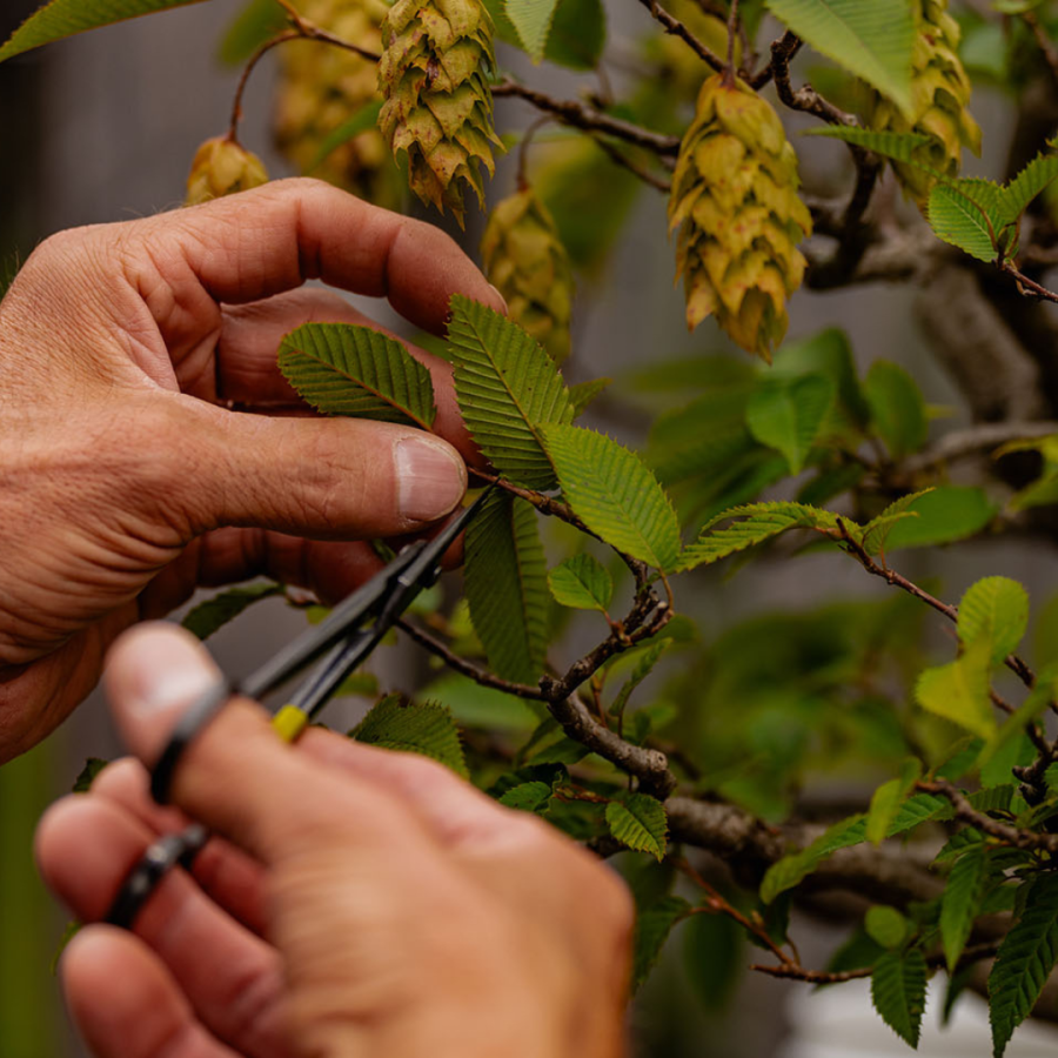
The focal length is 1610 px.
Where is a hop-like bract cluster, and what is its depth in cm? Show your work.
Location: (737, 215)
Endpoints: (721, 74), (751, 352)
Span in the image = sqrt((751 - 721)^2 + (352 - 74)^2) = 280 px
Physical span ≈ 7.6 cm
Distance = focal length * physical span / span in the image = 1610 * 7.6 / 280 = 43.7 cm
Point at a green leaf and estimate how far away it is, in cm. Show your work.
Location: (507, 392)
Endpoints: (460, 295), (544, 488)
Span in the image = sqrt((544 - 460)^2 + (488 - 295)^2) = 210 px
Physical span ≈ 5.5 cm
Distance = focal length * physical span / span in the image = 1610 * 5.5 / 210 = 42.2 cm
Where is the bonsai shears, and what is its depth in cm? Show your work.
Location: (303, 703)
Endpoints: (106, 918), (487, 491)
Span in the image = sqrt((487 - 106)^2 + (918 - 491)^2) = 572 px
Physical span ≈ 13.6 cm
Distance = focal length * physical span / span in the image = 1610 * 13.6 / 572 = 38.3 cm
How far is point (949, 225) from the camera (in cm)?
41.3
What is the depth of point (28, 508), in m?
0.46
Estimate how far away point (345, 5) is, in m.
0.55
